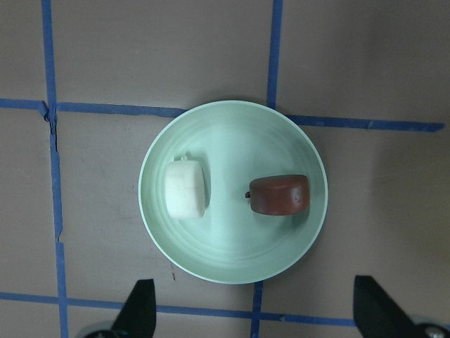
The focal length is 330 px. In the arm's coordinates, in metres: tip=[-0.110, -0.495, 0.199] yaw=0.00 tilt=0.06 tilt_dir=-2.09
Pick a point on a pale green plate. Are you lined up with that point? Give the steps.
Pale green plate: pixel (242, 142)
Spot straight below the gripper: (245, 194)
Error right in the picture: about -0.002 m
Error up in the picture: about 0.055 m
Picture right, in the arm's axes = (cos(yaw), sin(yaw)) = (cos(0.00), sin(0.00)) = (1.000, 0.000)
Picture up, in the arm's axes = (-sin(yaw), cos(yaw)) = (0.000, 1.000)
Move = error right * picture right + error up * picture up = -0.002 * (1.000, 0.000) + 0.055 * (0.000, 1.000) = (-0.002, 0.055) m
Target = tip + move = (-0.110, -0.495) + (-0.002, 0.055) = (-0.112, -0.440) m
Distance to move = sqrt((-0.002)^2 + 0.055^2) = 0.055 m
Lined up (within 0.02 m)? 0.055 >= 0.02, so no
